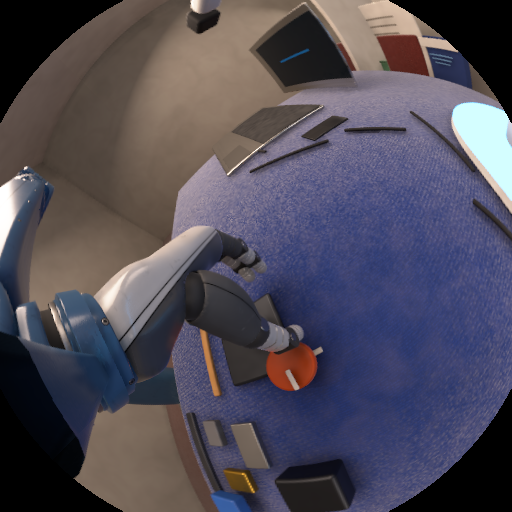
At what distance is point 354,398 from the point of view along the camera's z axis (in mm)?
142

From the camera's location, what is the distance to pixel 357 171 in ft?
0.945

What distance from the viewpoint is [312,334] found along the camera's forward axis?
221 millimetres

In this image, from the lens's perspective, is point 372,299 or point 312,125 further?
point 312,125

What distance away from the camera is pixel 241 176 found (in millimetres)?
572

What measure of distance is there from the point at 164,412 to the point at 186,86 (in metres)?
4.101

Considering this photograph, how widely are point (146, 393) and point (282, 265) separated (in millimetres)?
1005

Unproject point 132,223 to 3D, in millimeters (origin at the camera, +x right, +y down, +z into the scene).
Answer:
(-2314, -609, 2644)

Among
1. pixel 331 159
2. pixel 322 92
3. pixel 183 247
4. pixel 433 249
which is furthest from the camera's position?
pixel 322 92

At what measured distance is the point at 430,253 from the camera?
0.155 m

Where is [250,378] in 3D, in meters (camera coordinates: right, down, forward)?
(-0.009, 0.195, 0.228)

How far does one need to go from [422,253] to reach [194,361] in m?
0.475

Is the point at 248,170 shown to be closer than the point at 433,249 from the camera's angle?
No

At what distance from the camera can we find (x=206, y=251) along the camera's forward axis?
5.11 inches

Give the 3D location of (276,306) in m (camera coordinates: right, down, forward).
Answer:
(0.034, 0.084, 0.278)

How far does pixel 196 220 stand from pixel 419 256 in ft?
2.182

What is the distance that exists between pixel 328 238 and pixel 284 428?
31.7 centimetres

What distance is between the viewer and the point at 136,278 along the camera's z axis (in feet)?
0.234

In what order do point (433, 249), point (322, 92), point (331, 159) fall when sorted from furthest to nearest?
point (322, 92), point (331, 159), point (433, 249)

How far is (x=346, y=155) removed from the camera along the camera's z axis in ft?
1.061

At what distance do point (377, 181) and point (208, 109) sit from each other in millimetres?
2697

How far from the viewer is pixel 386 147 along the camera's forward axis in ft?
0.853
